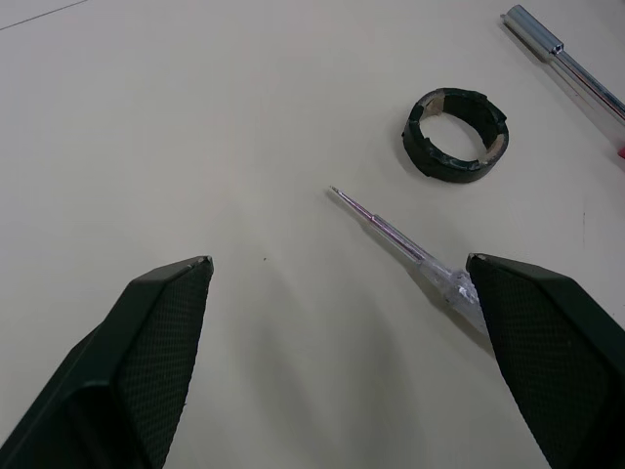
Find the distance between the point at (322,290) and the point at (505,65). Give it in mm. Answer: 149
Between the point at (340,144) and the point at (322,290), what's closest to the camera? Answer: point at (322,290)
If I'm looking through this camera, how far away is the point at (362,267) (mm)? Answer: 143
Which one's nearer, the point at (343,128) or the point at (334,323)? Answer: point at (334,323)
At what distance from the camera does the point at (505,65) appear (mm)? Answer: 188
